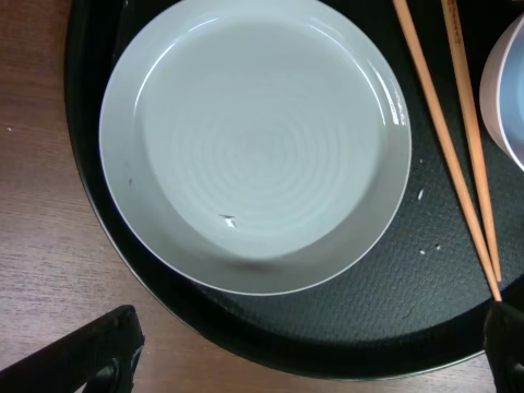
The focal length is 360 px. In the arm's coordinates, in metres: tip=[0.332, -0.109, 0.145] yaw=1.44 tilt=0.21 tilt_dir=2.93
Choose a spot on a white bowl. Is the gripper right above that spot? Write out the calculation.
White bowl: at (257, 131)
Going straight down, the gripper lands at: (310, 193)
Gap right in the picture ≈ -0.035 m
Gap up in the picture ≈ 0.042 m
Picture right, in the arm's axes = (cos(yaw), sin(yaw)) = (cos(1.44), sin(1.44)) = (0.130, 0.991)
Picture up, in the arm's axes = (-sin(yaw), cos(yaw)) = (-0.991, 0.130)
Move = gap right * picture right + gap up * picture up = -0.035 * (0.130, 0.991) + 0.042 * (-0.991, 0.130) = (-0.046, -0.029) m
Goal = tip + move = (0.332, -0.109) + (-0.046, -0.029) = (0.286, -0.138) m
Length of the move = sqrt((-0.046)^2 + (-0.029)^2) = 0.054 m
Lined up (within 0.02 m)? 0.054 >= 0.02, so no
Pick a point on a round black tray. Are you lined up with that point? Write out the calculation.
Round black tray: at (385, 323)
Going straight down, the gripper lands at: (310, 193)
Gap right in the picture ≈ 0.058 m
Gap up in the picture ≈ -0.103 m
Picture right, in the arm's axes = (cos(yaw), sin(yaw)) = (cos(1.44), sin(1.44)) = (0.130, 0.991)
Picture up, in the arm's axes = (-sin(yaw), cos(yaw)) = (-0.991, 0.130)
Move = gap right * picture right + gap up * picture up = 0.058 * (0.130, 0.991) + (-0.103) * (-0.991, 0.130) = (0.110, 0.044) m
Goal = tip + move = (0.332, -0.109) + (0.110, 0.044) = (0.442, -0.065) m
Length of the move = sqrt(0.110^2 + 0.044^2) = 0.118 m
Lined up (within 0.02 m)? 0.118 >= 0.02, so no
